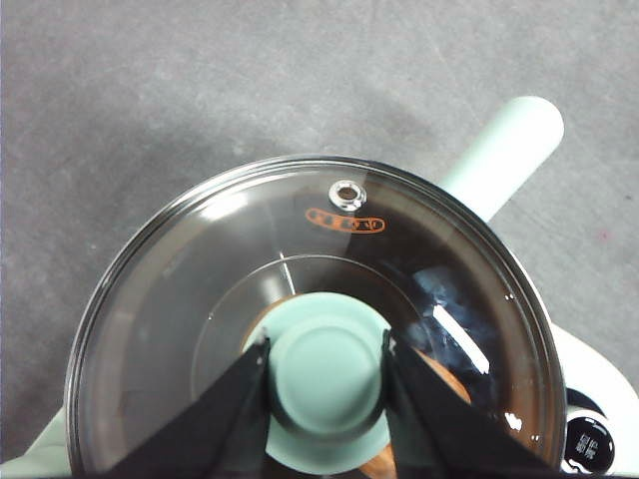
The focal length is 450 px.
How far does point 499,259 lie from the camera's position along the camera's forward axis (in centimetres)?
16.2

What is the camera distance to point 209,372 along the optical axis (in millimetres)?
166

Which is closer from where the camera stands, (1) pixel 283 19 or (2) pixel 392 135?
(2) pixel 392 135

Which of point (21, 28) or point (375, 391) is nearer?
point (375, 391)

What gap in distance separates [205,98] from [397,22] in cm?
16.4

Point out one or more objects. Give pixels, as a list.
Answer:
- clear glass lid (201, 319)

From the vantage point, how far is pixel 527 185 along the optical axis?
33.0 cm

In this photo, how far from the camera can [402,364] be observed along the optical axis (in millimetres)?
100

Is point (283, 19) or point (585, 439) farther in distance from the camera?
point (283, 19)

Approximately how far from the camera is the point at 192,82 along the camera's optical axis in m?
0.340

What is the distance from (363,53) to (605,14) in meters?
0.207

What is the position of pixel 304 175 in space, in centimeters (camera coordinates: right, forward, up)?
(-0.9, 16.8, 2.4)

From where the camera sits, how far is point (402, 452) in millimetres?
101

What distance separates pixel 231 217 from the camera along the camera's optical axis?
16.6cm

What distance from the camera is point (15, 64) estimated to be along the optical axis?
0.338 m

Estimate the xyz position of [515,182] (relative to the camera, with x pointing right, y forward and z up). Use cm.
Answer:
(8.6, 20.8, 2.7)

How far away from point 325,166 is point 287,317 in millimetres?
71

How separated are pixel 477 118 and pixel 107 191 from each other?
27.3cm
